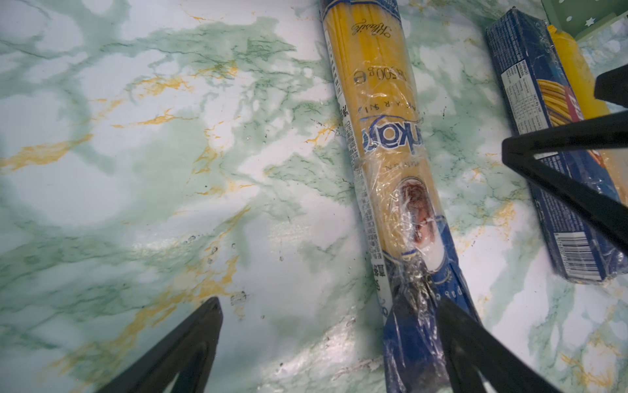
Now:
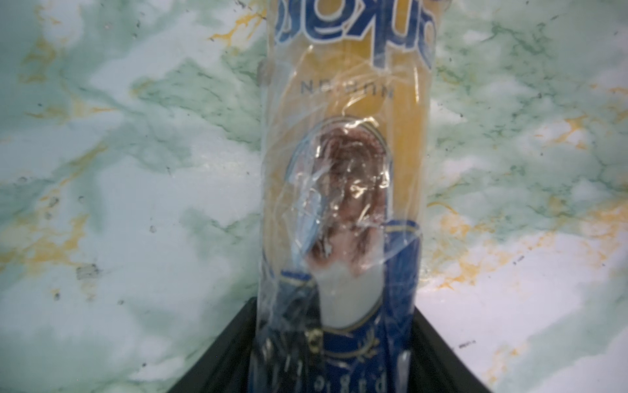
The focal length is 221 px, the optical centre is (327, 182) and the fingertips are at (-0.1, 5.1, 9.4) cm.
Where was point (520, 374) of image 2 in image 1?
[492, 312]
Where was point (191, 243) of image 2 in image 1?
[306, 264]
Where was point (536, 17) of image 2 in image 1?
[448, 124]
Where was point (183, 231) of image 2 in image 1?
[300, 256]
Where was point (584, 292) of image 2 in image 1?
[505, 256]
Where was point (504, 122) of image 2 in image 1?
[448, 173]
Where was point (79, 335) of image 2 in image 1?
[234, 350]
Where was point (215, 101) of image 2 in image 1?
[312, 175]
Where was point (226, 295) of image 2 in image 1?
[331, 295]
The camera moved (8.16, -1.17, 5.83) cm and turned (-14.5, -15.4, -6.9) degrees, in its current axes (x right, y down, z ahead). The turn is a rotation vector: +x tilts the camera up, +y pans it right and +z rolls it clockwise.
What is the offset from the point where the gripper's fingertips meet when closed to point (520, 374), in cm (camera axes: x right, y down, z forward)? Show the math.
In image 1: (492, 312)
Lens distortion: small
Without the rotation = (492, 312) rotated by (14.5, 15.4, 6.9) degrees = (558, 292)
Parallax in y = 292 - 374 = -82 px
Pixels from centre = 292 - 182 = 110 px
Depth = (focal length · move down - pixels from centre · move ahead) / parallax = (221 · (-1.17) - 110 · 5.83) / (-82) = (-258.57 - 641.3) / (-82) = -899.87 / (-82) = 11.0 cm
Right of the camera ≈ 9.6 cm
Down from the camera ≈ 9.0 cm
Offset = (right, down, depth) - fingertips = (9.6, 9.0, 11.0) - (-0.1, 5.1, 9.4) = (9.7, 3.9, 1.6) cm
Between the fingers? no
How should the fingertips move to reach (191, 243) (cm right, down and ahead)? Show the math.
In image 1: (306, 264)
Lens distortion: small
Without the rotation = (306, 264) rotated by (14.5, 15.4, 6.9) degrees = (360, 205)
Parallax in x = 360 - 191 = 169 px
Pixels from centre = 360 - 327 = 33 px
Depth = (focal length · move right - pixels from centre · move ahead) / parallax = (221 · 8.16 - 33 · 5.83) / 169 = (1803.36 - 192.39) / 169 = 1610.97 / 169 = 9.5 cm
Right of the camera = (x - centre x) · depth / focal length = (191 - 327) · 9.5 / 221 = -5.8 cm
Down from the camera = (y - centre y) · depth / focal length = (243 - 182) · 9.5 / 221 = 2.6 cm
Offset = (right, down, depth) - fingertips = (-5.8, 2.6, 9.5) - (-0.1, 5.1, 9.4) = (-5.7, -2.5, 0.1) cm
Between the fingers? no
